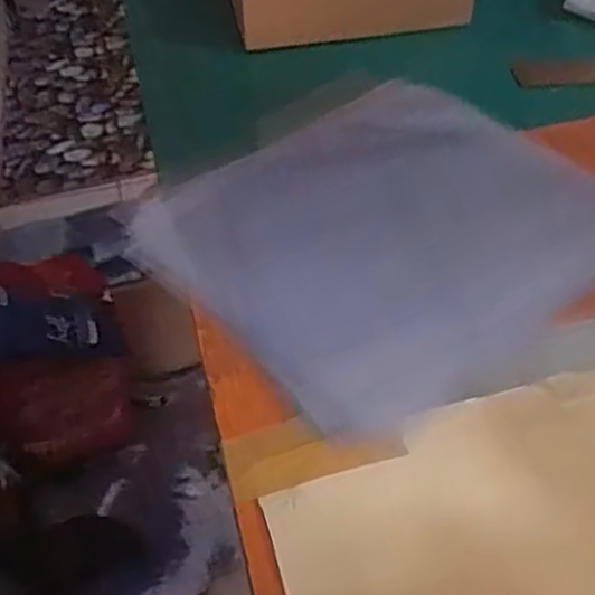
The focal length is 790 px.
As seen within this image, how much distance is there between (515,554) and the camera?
410mm

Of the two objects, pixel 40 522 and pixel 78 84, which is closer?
pixel 40 522

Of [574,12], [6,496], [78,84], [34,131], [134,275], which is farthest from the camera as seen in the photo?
[78,84]

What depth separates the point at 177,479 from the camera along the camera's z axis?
1384 mm

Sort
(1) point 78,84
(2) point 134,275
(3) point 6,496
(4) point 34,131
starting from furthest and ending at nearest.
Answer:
(1) point 78,84, (4) point 34,131, (2) point 134,275, (3) point 6,496

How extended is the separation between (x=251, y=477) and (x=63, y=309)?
76.7 cm

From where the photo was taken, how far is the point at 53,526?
131.6 cm

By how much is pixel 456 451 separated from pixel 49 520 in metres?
1.025

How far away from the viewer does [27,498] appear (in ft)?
4.329

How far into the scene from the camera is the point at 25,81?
2.400 metres

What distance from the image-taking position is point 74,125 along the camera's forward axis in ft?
7.795

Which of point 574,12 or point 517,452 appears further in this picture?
point 574,12

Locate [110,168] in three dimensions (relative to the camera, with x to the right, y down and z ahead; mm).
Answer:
(-507, -352, 2158)

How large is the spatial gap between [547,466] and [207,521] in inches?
39.01

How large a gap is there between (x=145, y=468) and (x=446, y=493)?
1.037 metres

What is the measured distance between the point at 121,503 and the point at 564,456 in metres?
1.051

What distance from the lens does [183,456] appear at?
140.7 centimetres

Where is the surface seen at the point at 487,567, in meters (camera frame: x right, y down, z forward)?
(0.097, 0.137, 0.405)

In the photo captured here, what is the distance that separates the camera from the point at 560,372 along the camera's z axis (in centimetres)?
49.9

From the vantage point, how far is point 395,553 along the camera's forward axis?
0.408m

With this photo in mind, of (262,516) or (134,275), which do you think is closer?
(262,516)

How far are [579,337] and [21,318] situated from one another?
84.3 centimetres

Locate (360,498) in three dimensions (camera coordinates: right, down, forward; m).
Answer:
(0.035, 0.108, 0.433)
